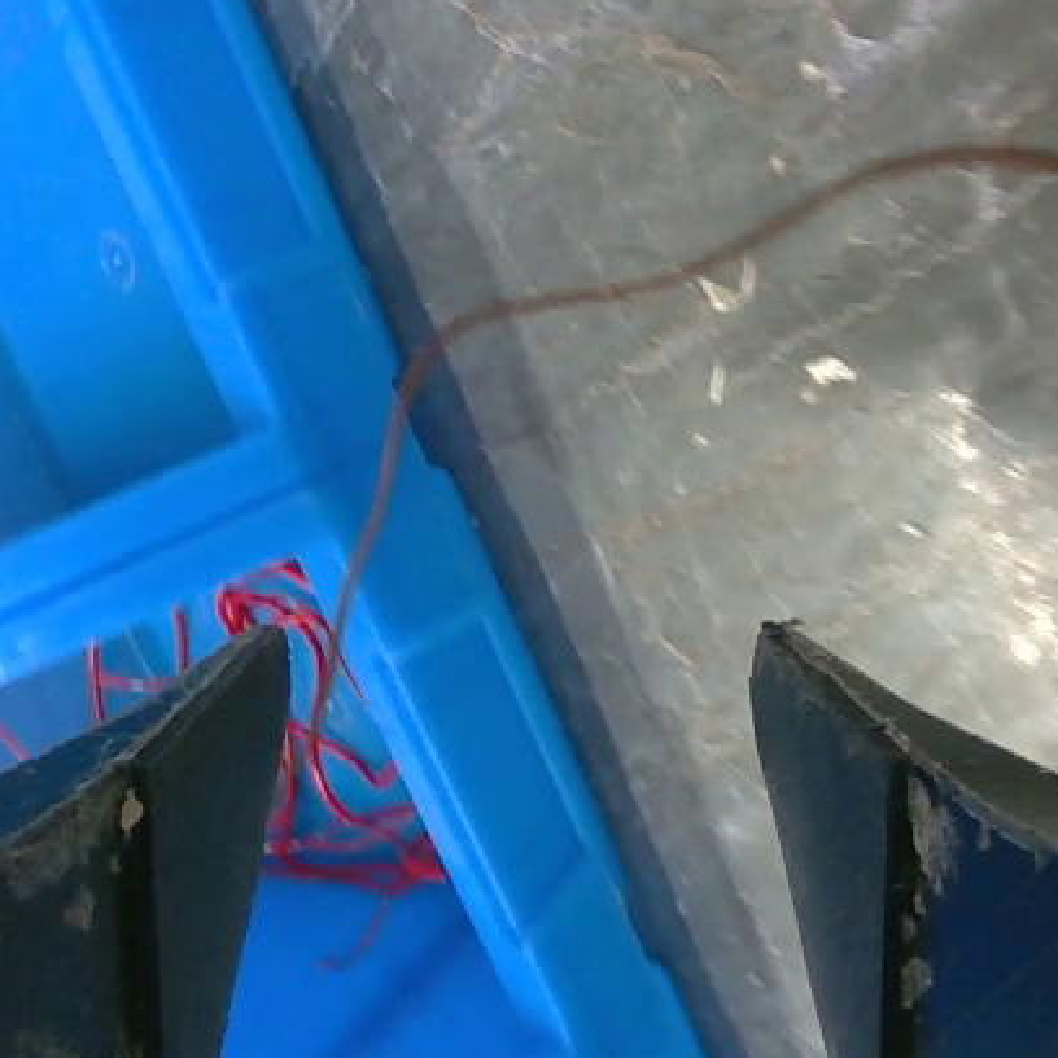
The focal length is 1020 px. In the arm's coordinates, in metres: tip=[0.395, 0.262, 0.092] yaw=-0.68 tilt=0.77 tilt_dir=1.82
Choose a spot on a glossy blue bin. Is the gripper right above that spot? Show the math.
Glossy blue bin: pixel (50, 374)
Where the gripper would land: (752, 487)
Error right in the picture ~ -0.262 m
Error up in the picture ~ -0.023 m (measured parallel to the ground, though from here the point appears above the landing spot)
Picture right, in the arm's axes = (cos(yaw), sin(yaw)) = (cos(-0.68), sin(-0.68)) = (0.778, -0.629)
Picture up, in the arm's axes = (-sin(yaw), cos(yaw)) = (0.629, 0.778)
Move = error right * picture right + error up * picture up = -0.262 * (0.778, -0.629) + (-0.023) * (0.629, 0.778) = (-0.218, 0.147) m
Goal = tip + move = (0.395, 0.262) + (-0.218, 0.147) = (0.177, 0.409) m
Length of the move = sqrt((-0.218)**2 + 0.147**2) = 0.263 m
Lined up (within 0.02 m)? 0.263 >= 0.02, so no
